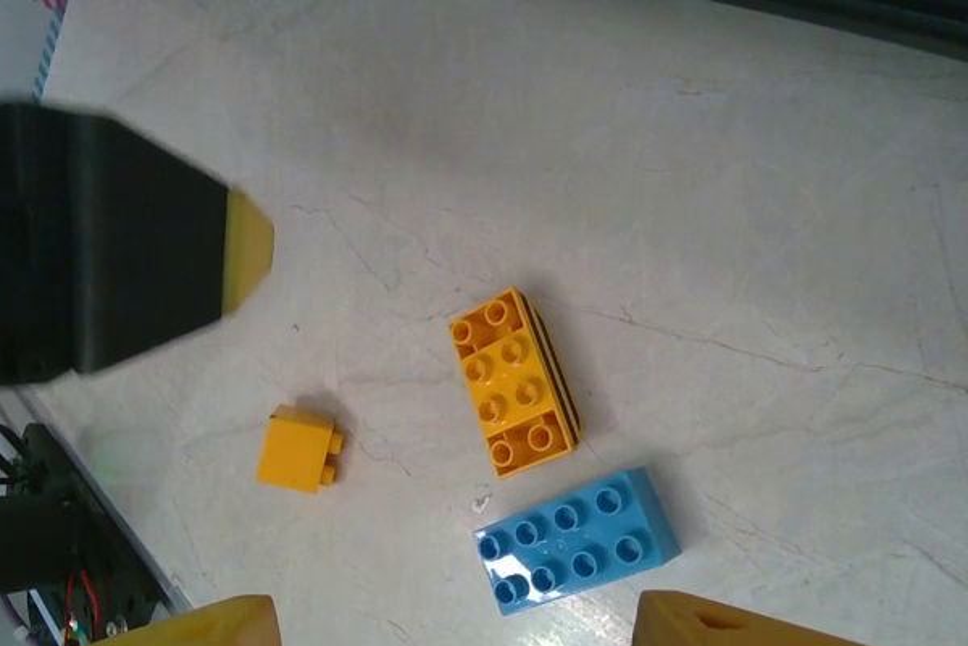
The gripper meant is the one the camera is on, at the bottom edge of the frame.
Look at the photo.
Right now, the yellow-orange brick @ (515, 383) is 14cm from the gripper tips.
Right now, the blue brick @ (576, 540) is 13cm from the gripper tips.
